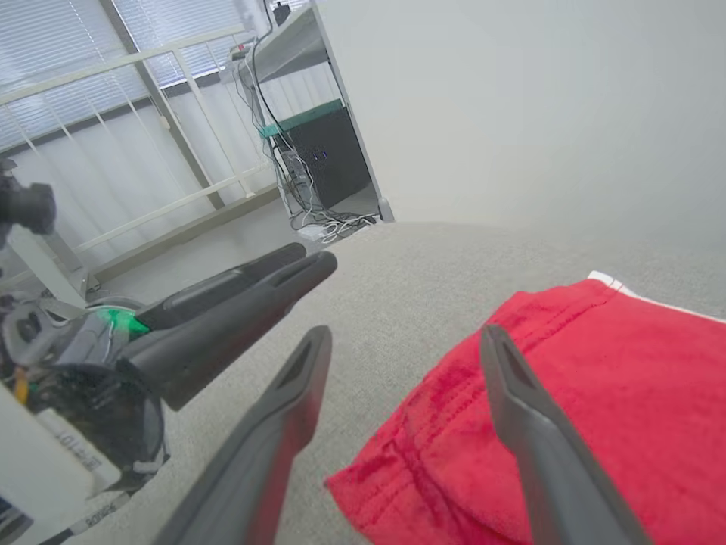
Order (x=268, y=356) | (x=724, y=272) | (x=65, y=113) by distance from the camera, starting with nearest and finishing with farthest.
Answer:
(x=724, y=272) < (x=268, y=356) < (x=65, y=113)

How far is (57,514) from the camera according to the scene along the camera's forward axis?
0.355 feet

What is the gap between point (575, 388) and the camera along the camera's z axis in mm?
128

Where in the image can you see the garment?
(671,409)

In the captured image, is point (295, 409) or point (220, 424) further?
point (220, 424)

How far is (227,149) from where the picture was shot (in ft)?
9.900

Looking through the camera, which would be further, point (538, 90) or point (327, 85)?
point (327, 85)

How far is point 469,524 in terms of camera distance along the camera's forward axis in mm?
110

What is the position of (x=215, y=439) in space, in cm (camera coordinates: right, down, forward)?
(-10.5, 11.8, 26.5)

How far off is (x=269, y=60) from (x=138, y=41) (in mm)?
1705

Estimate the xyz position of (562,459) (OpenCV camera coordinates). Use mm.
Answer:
(35, 33, 61)

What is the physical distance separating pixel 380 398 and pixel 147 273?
9.775ft

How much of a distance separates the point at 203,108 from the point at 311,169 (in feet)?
3.900

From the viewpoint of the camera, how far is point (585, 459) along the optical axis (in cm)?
6.1

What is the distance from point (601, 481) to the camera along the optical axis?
0.185ft

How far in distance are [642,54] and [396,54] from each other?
49.9 cm

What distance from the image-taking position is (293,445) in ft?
0.251

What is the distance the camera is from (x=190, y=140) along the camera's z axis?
113.89 inches
